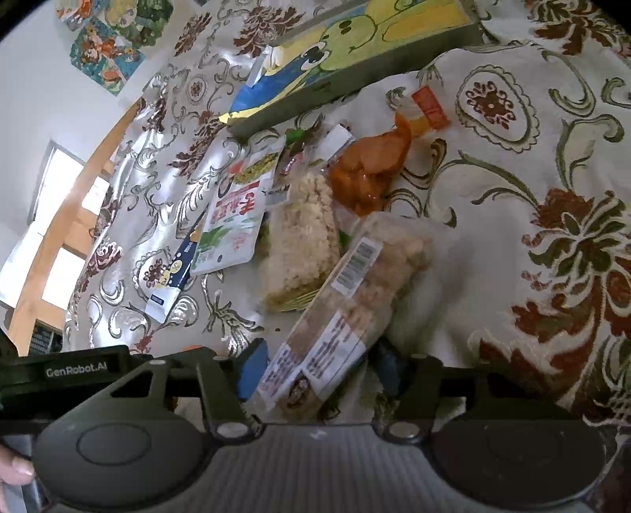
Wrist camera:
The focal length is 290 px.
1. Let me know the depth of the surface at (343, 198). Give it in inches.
8.2 in
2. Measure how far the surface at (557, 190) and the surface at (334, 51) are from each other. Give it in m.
0.377 m
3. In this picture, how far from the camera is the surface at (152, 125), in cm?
58.3 cm
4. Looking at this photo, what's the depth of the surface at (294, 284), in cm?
19.5 cm
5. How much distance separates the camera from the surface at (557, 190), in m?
0.123 m
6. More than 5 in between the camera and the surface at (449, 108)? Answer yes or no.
yes
